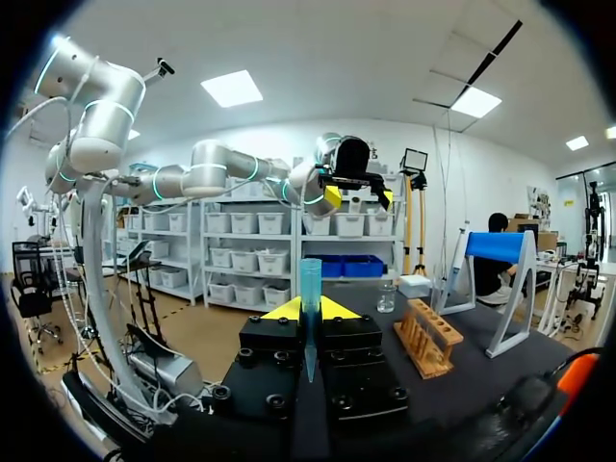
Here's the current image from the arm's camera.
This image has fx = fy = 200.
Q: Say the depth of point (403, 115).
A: approximately 2.40 m
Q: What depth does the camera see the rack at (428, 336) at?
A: approximately 0.30 m
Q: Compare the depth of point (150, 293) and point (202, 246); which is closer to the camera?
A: point (150, 293)
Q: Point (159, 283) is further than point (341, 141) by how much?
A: approximately 2.01 m
